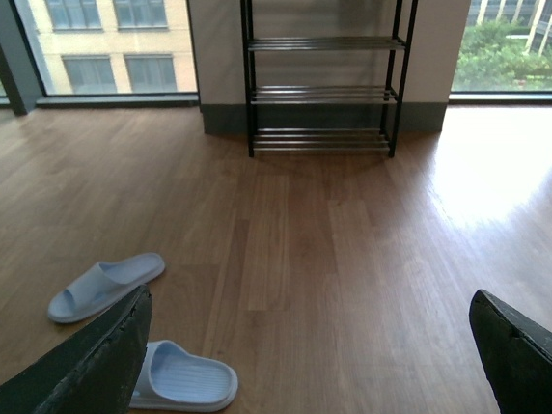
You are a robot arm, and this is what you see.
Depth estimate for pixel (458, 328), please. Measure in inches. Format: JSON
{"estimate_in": 28.0}
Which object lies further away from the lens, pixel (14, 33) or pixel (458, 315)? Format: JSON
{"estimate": "pixel (14, 33)"}
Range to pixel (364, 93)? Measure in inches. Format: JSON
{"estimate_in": 57.3}
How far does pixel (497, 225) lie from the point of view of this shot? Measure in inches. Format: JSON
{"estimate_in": 39.0}
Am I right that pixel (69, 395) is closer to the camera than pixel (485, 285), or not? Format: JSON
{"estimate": true}
